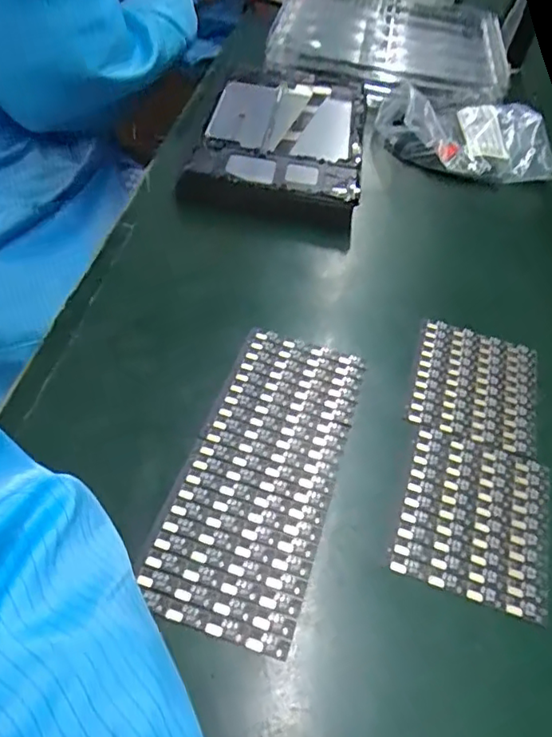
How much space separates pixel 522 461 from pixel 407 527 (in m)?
0.09

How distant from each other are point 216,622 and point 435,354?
0.24 metres

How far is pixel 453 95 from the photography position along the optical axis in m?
0.75

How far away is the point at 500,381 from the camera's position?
41.0cm

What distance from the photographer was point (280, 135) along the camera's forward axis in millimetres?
592

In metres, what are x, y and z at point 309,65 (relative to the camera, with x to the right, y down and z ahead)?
(0.040, -0.356, 0.694)

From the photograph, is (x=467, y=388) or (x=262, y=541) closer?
(x=262, y=541)

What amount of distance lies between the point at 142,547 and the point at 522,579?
20.0 centimetres

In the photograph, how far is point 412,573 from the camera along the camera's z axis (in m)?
0.31

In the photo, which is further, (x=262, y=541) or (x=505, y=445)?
(x=505, y=445)

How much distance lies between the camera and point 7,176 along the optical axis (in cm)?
69.0

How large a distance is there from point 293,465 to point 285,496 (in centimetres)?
2.1

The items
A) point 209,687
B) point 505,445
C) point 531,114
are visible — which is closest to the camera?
point 209,687

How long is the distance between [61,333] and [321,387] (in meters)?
0.19

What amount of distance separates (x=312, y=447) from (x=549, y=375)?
18.8 centimetres

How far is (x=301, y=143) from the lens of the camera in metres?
0.57

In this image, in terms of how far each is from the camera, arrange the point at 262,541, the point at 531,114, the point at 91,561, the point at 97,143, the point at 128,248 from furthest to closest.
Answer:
1. the point at 97,143
2. the point at 531,114
3. the point at 128,248
4. the point at 262,541
5. the point at 91,561

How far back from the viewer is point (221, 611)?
0.28 metres

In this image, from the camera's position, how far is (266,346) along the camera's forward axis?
407 millimetres

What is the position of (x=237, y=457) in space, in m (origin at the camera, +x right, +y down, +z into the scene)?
(-0.023, 0.052, 0.345)

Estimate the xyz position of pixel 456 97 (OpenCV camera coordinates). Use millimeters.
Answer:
(231, -347, 753)

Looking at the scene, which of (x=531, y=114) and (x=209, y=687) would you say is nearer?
(x=209, y=687)

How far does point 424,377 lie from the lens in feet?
1.33
